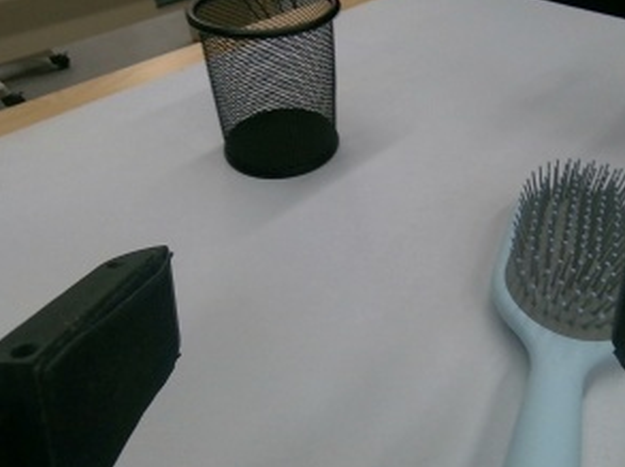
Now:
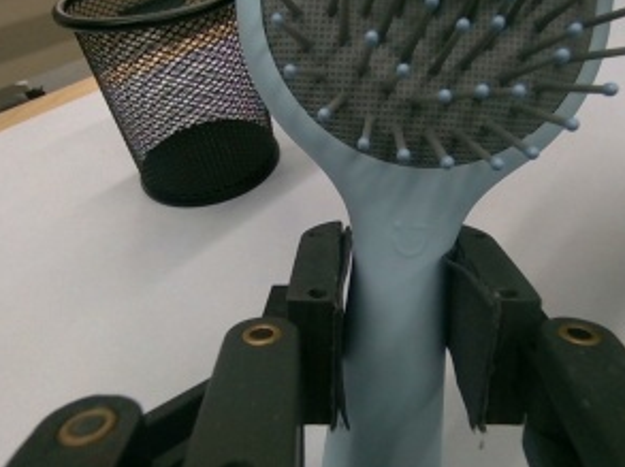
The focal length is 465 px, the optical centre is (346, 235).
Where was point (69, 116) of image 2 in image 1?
[149, 93]
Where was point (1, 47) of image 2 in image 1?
[38, 14]
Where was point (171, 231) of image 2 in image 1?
[253, 197]
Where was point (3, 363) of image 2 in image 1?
hidden
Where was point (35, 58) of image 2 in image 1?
[69, 27]
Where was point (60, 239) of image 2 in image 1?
[162, 197]
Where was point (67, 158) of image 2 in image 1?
[154, 131]
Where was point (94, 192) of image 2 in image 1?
[183, 161]
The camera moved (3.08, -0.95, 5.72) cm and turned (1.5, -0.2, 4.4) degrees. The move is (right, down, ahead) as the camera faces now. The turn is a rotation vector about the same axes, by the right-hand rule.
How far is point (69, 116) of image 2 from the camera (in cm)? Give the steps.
Match in image 1: (149, 93)
Lens distortion: small
With the camera's turn undone = (149, 93) rotated by (-1.5, 0.2, -4.4) degrees = (143, 122)
Parallax in x = 143 − 69 = 74 px
Pixels from centre = 143 − 346 = -203 px
Depth = (focal length × move right − pixels from centre × move ahead) / parallax = (465 × 3.08 − (-203) × 5.72) / 74 = (1432.2 − (-1161.16)) / 74 = 2593.36 / 74 = 35.0 cm
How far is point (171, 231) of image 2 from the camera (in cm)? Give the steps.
Match in image 1: (253, 197)
Lens distortion: small
With the camera's turn undone = (253, 197) rotated by (-1.5, 0.2, -4.4) degrees = (253, 216)
Parallax in x = 253 − 171 = 82 px
Pixels from centre = 253 − 346 = -93 px
Depth = (focal length × move right − pixels from centre × move ahead) / parallax = (465 × 3.08 − (-93) × 5.72) / 82 = (1432.2 − (-531.96)) / 82 = 1964.16 / 82 = 24.0 cm
